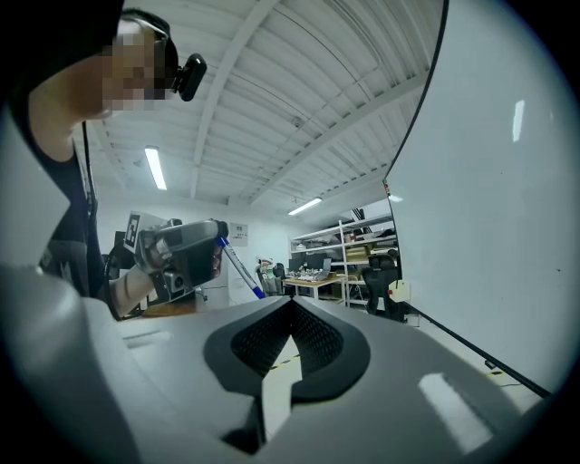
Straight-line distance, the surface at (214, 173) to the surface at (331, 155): 2.22 m.
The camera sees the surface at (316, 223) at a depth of 4.75 m.
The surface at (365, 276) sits 1.55 m from the camera.
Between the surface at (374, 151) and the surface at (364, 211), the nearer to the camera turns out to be the surface at (374, 151).
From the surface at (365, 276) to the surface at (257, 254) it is 2.63 m.
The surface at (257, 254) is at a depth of 3.47 m.
